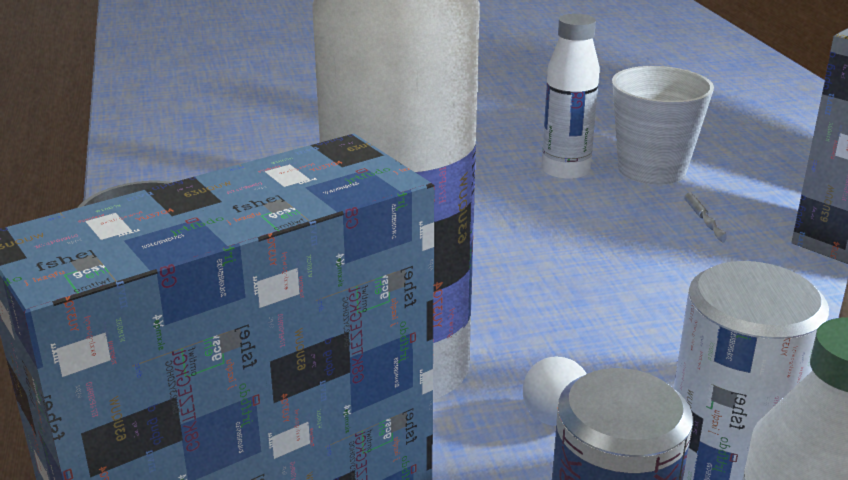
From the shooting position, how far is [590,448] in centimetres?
39.3

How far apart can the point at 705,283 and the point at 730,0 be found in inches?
140.64

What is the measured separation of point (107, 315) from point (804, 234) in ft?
1.908

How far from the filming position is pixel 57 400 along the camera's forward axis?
1.153ft

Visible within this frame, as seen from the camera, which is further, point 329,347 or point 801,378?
point 801,378

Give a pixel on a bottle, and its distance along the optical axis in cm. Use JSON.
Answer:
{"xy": [571, 99], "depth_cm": 84.8}

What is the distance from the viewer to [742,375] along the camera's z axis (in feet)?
1.602

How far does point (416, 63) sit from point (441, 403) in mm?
215

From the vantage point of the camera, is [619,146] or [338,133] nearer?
[338,133]

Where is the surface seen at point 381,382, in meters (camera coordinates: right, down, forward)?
(-0.018, 0.061, 0.441)

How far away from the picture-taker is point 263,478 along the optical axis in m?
0.424

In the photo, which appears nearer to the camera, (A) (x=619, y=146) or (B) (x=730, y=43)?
(A) (x=619, y=146)

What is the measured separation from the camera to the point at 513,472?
0.566 m

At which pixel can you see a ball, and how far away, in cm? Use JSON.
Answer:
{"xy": [548, 386], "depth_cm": 57.9}

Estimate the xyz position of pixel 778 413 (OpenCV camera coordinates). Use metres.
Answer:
(0.137, 0.067, 0.396)

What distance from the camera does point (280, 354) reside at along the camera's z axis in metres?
0.401

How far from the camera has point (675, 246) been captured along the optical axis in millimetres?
782

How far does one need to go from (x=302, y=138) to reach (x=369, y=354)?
55.3 cm

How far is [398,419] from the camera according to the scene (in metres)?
0.457
